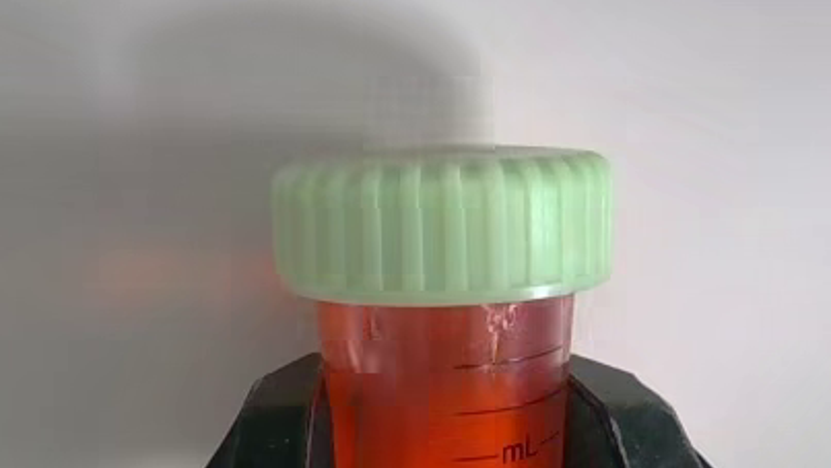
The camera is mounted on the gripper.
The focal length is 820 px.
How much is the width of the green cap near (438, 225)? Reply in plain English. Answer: The real-world width of the green cap near (438, 225) is close to 1.4 centimeters.
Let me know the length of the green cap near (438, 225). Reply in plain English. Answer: The object referred to as the green cap near (438, 225) is roughly 3.3 centimeters long.
